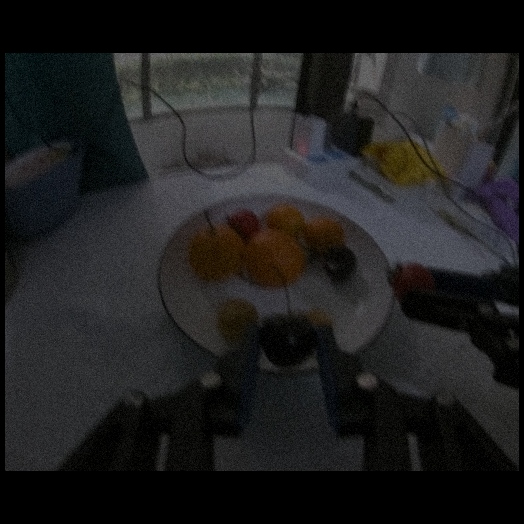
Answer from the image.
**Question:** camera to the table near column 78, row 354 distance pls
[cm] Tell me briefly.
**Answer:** 14.4 cm or so.

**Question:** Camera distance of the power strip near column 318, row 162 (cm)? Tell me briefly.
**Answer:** Roughly 33.1 cm.

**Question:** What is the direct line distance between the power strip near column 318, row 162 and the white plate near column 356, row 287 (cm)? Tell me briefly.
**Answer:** Roughly 20.5 cm in a straight line.

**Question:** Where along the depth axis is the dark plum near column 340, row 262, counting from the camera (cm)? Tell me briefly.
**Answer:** 19.2 cm.

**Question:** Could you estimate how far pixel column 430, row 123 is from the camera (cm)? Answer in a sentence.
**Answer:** Its depth is about 135.9 cm.

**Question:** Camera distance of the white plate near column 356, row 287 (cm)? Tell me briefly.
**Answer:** 20.0 cm, roughly.

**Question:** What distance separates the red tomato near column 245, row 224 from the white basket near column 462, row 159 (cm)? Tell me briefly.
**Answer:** Straight line: 40.5 cm.

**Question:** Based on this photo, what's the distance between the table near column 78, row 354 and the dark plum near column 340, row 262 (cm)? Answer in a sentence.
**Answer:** My estimate is 21.3 cm.

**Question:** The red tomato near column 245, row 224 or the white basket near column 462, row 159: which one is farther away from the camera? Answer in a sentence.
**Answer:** I think the white basket.

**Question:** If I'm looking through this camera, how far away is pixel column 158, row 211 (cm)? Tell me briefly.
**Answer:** 27.3 cm from the camera.

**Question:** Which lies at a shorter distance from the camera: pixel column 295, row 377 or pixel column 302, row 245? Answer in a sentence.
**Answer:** Pixel column 295, row 377 is closer.

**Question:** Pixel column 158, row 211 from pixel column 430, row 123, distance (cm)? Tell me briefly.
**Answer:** roughly 195.5 cm

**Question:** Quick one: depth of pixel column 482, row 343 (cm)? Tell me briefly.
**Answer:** Approximately 7.8 cm.

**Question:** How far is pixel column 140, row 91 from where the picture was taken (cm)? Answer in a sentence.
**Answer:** It's about 130.1 cm away.

